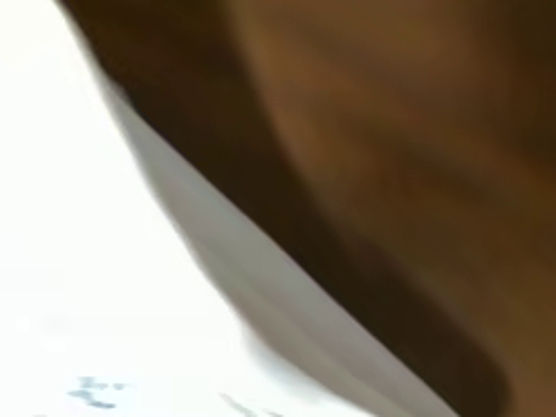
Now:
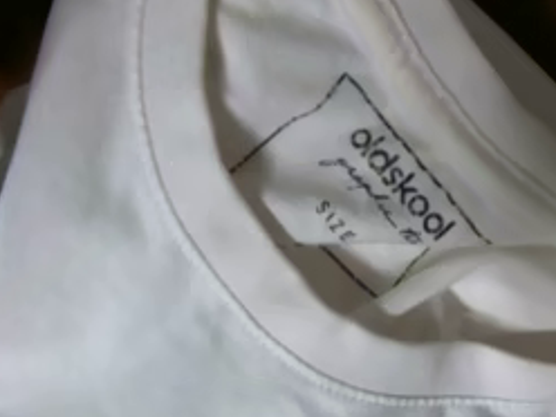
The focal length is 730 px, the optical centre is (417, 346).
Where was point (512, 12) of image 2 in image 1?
[280, 215]
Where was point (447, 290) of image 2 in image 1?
out of view
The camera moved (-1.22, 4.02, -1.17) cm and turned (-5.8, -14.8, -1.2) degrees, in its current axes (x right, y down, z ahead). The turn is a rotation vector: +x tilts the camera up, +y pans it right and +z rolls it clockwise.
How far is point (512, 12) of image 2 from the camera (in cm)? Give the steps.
In image 1: (280, 215)
Lens distortion: small
Without the rotation = (280, 215) rotated by (5.8, 14.8, 1.2) degrees = (473, 138)
Parallax in y = 138 − 12 = 126 px
Pixels from centre = 138 − 346 = -208 px
Depth = (focal length × move down − pixels from centre × move ahead) ÷ parallax = (730 × 4.02 − (-208) × (-1.17)) ÷ 126 = (2934.6 − 243.36) ÷ 126 = 2691.24 ÷ 126 = 21.4 cm
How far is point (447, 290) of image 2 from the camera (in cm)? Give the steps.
In image 1: out of view, so can't triangulate
Depth ≈ 17.7 cm
